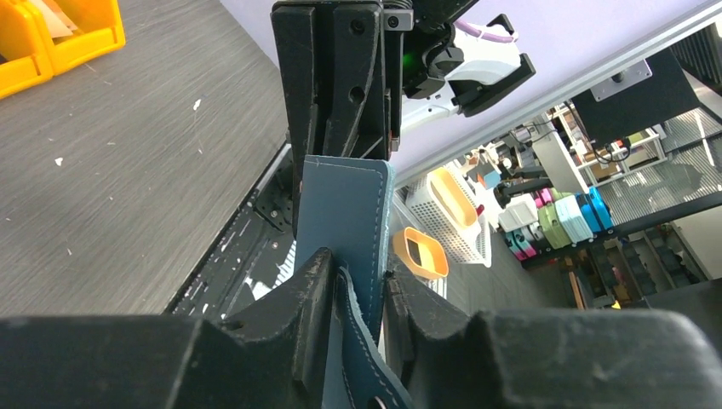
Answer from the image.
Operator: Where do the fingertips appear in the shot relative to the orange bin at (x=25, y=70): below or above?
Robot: below
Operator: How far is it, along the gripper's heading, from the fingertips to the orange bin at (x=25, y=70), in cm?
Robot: 27.1 centimeters
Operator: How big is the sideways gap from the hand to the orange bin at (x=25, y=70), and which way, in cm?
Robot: left: 34.7 centimeters
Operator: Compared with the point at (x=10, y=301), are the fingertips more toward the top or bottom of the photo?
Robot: top
